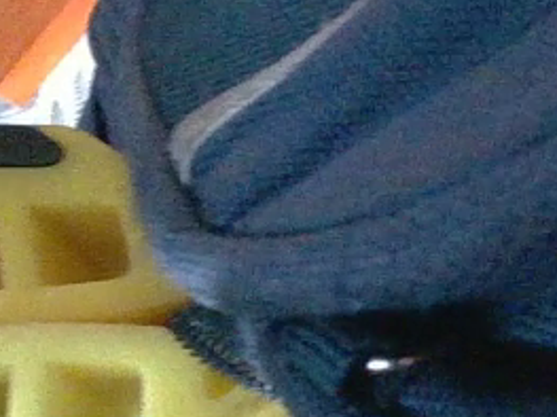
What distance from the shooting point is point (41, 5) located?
511 millimetres

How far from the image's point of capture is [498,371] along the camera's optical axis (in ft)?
0.24

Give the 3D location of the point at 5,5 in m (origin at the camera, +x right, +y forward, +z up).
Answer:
(-0.170, 0.551, 0.129)

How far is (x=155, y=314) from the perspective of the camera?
0.10m

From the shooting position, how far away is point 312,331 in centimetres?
8.4

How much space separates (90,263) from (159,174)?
14 mm

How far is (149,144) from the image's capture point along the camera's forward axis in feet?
0.36

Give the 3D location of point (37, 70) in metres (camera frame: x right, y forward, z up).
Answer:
(-0.136, 0.497, 0.079)

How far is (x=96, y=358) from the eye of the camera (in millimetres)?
95

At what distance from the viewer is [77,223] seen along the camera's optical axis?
105 millimetres

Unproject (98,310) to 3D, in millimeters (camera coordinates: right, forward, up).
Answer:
(-20, 98, -11)

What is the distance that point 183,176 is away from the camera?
10.2cm

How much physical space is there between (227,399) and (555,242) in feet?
0.15

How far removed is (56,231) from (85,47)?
0.40 meters

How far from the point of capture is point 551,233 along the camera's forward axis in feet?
0.21
